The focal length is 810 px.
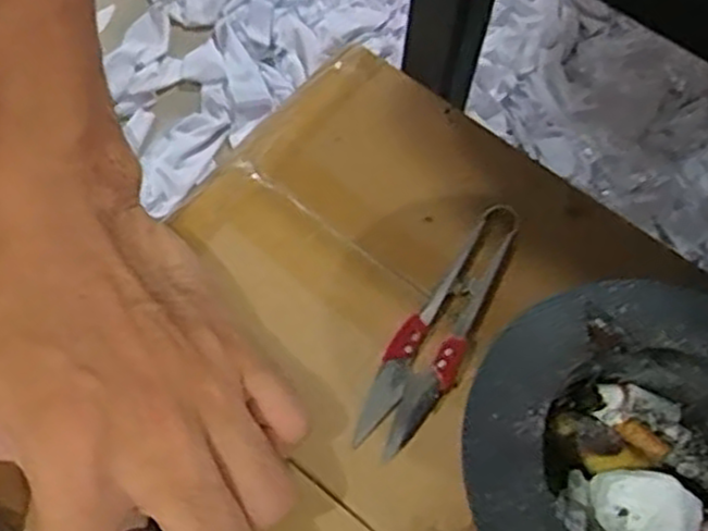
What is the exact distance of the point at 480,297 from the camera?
30.0cm

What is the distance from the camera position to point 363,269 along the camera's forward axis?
0.993 feet

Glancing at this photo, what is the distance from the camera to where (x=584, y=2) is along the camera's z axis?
1.241m

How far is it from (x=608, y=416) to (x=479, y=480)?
6.3cm

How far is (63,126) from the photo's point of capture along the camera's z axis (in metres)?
0.263

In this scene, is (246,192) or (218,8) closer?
(246,192)

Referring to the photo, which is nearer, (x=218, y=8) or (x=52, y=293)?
(x=52, y=293)

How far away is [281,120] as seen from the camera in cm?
32.6

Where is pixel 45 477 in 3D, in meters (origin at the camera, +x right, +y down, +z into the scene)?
(-0.084, 0.058, 0.218)

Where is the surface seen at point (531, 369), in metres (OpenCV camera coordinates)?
(0.050, 0.029, 0.231)

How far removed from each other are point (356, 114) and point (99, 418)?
6.53 inches

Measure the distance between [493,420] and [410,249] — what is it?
0.099 m

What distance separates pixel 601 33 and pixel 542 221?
3.440 ft

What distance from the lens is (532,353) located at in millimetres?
234

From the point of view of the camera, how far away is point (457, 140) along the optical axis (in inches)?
12.90

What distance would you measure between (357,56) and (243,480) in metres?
0.190

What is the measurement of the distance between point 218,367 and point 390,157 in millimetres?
120

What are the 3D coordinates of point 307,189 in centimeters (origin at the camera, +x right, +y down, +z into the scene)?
(-1.8, -3.0, 31.6)

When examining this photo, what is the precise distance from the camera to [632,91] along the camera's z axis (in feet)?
4.110

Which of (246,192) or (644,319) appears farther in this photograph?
(246,192)

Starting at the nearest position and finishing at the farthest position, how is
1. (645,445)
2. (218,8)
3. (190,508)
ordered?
1. (190,508)
2. (645,445)
3. (218,8)

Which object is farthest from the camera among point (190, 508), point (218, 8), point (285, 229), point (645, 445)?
point (218, 8)

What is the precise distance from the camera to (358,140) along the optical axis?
0.326 meters
